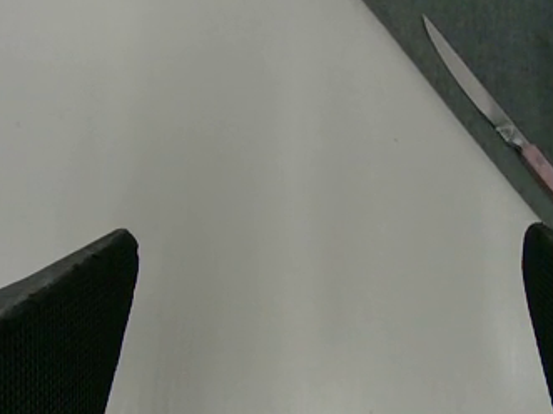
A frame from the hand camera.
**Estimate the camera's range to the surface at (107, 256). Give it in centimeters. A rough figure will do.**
13 centimeters

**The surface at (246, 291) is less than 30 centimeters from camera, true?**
no

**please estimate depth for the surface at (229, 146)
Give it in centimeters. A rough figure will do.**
40 centimeters

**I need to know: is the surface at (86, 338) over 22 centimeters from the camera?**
no

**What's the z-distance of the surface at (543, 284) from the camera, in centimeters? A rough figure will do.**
13 centimeters

